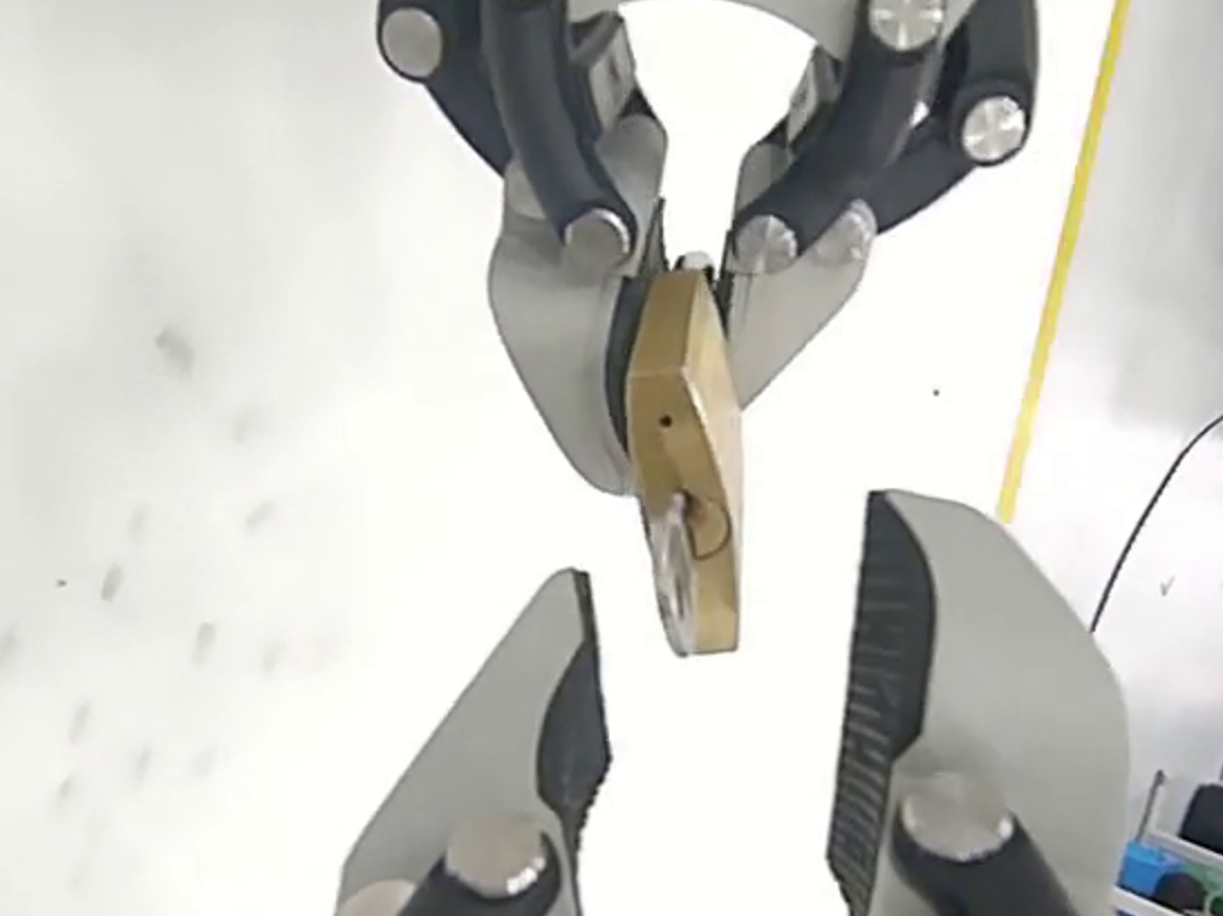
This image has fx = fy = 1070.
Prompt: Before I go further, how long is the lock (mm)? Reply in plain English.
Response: In the real world, the longest dimension of the lock is about 53 mm.

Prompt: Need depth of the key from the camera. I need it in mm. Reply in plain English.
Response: Along the camera's viewing axis, the key is 148 mm out.

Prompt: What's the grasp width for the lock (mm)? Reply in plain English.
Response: To grasp the lock, the gripper must open about 15 mm.

